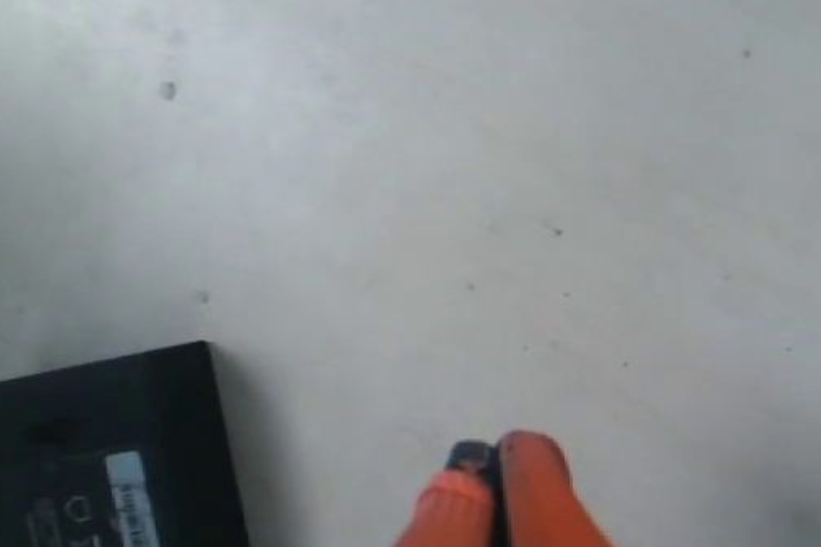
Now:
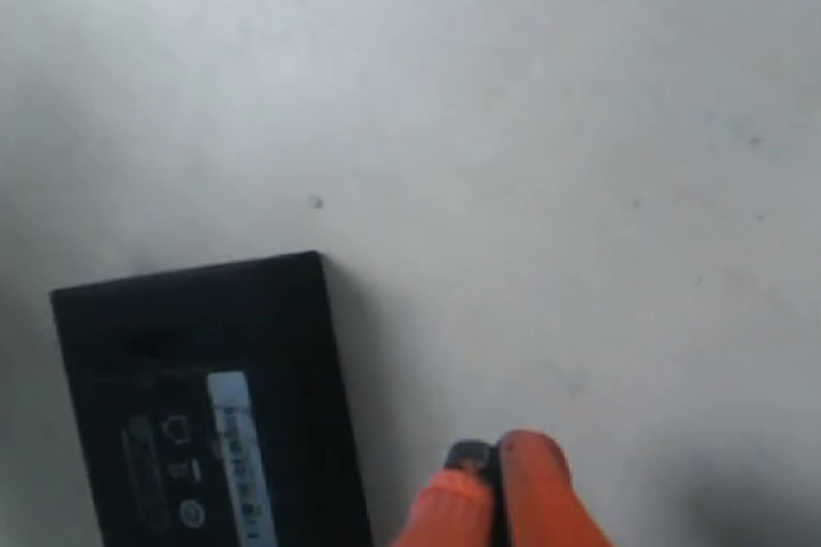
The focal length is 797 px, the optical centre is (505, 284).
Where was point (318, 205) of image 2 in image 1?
[205, 299]
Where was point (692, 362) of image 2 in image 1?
[530, 417]
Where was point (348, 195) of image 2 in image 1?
[232, 290]
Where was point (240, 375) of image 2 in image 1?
[135, 455]
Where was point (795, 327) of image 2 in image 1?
[608, 381]
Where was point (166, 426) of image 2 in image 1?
[68, 506]
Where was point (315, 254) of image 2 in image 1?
[203, 343]
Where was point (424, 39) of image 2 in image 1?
[294, 156]
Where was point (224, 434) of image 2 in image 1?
[122, 509]
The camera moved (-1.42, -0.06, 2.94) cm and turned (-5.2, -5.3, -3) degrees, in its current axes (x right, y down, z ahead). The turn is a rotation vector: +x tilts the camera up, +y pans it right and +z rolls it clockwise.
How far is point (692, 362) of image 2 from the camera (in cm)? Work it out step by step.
Same point in image 1: (530, 417)
Lens distortion: small
With the camera's turn undone = (530, 417) rotated by (5.2, 5.3, 3) degrees = (598, 347)
Shift in x = 598 - 692 = -94 px
Pixels from centre = 598 - 505 = 93 px
Depth = (focal length × move right - pixels from centre × move ahead) / shift = (797 × (-1.42) - 93 × 2.94) / (-94) = (-1131.74 - 273.42) / (-94) = -1405.16 / (-94) = 14.9 cm
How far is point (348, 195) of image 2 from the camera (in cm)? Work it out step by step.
Same point in image 1: (232, 290)
Lens distortion: small
With the camera's turn undone = (232, 290) rotated by (5.2, 5.3, 3) degrees = (313, 206)
Shift in x = 313 - 348 = -35 px
Pixels from centre = 313 - 505 = -192 px
Depth = (focal length × move right - pixels from centre × move ahead) / shift = (797 × (-1.42) - (-192) × 2.94) / (-35) = (-1131.74 - (-564.48)) / (-35) = -567.26 / (-35) = 16.2 cm
